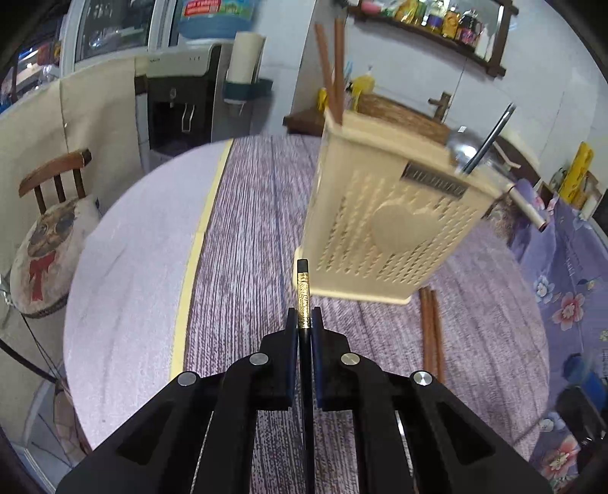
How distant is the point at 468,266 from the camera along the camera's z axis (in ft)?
1.034

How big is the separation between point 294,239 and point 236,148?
0.268 metres

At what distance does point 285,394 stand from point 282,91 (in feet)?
2.942

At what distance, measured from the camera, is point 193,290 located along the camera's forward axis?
0.652 ft

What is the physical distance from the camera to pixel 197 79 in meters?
0.478

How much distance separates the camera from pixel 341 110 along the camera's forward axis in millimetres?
151

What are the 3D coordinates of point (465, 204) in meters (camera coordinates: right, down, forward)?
(0.117, -0.037, 0.138)

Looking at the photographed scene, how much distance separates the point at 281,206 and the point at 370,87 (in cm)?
94.0

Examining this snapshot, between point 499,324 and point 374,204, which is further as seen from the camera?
point 499,324

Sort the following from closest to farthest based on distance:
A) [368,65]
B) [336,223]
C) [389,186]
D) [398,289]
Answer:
1. [389,186]
2. [336,223]
3. [398,289]
4. [368,65]

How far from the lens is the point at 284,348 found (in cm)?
8.8

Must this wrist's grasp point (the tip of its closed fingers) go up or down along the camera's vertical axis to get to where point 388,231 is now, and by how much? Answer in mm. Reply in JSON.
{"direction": "up", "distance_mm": 52}

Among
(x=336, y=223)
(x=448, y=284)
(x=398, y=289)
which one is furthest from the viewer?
(x=448, y=284)

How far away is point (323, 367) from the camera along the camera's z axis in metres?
0.077

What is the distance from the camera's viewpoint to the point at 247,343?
0.583 feet

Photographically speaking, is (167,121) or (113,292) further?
(167,121)

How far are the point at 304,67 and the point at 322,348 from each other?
2.969ft

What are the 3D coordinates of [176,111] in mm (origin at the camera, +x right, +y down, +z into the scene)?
(-436, -487, 590)

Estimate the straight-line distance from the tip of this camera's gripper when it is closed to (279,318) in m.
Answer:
0.076

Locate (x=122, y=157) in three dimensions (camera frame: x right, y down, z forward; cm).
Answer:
(-67.4, -36.1, 61.2)

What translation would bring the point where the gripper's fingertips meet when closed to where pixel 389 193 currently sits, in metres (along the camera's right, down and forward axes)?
(0.055, -0.074, 0.009)

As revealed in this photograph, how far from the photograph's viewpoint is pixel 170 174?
0.320m

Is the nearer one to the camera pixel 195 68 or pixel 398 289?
pixel 398 289

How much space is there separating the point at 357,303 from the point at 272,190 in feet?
0.681

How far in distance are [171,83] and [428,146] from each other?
76.6 cm

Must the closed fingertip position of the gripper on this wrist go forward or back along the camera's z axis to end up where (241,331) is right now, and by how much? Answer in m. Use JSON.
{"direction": "forward", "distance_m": 0.054}

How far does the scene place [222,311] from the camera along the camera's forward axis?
7.57 inches
